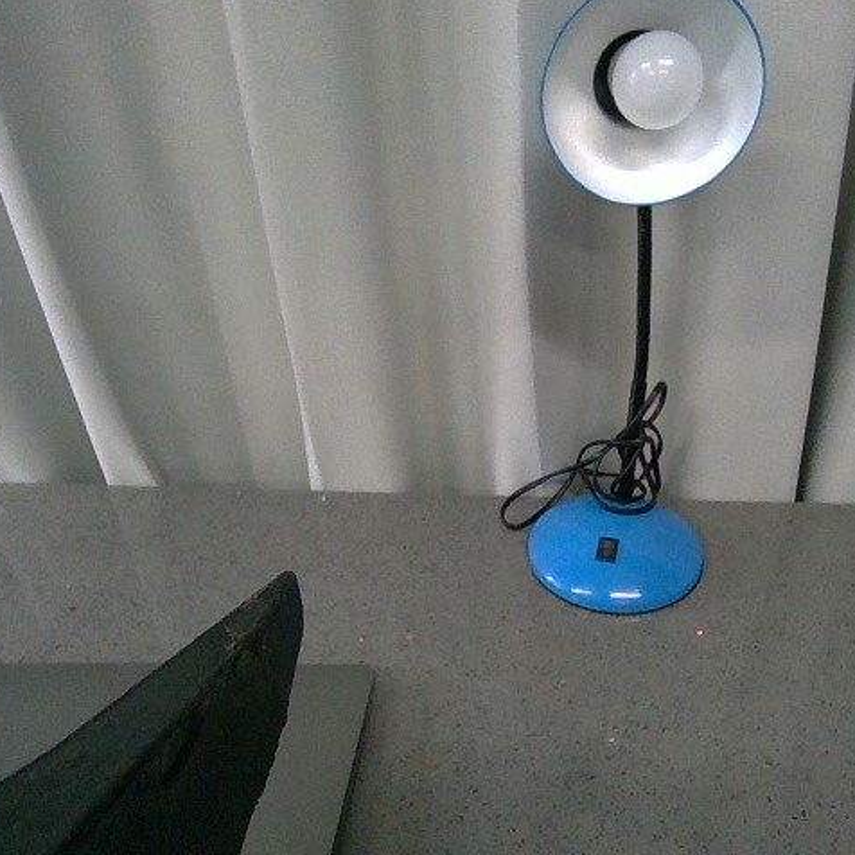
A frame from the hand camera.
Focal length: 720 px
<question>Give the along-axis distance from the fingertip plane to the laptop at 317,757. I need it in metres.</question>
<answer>0.181 m</answer>
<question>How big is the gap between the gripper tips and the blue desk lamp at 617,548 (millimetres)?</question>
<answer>440 mm</answer>
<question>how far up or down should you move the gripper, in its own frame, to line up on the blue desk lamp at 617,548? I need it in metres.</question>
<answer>down 0.271 m</answer>
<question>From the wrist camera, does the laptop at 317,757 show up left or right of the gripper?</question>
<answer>left</answer>
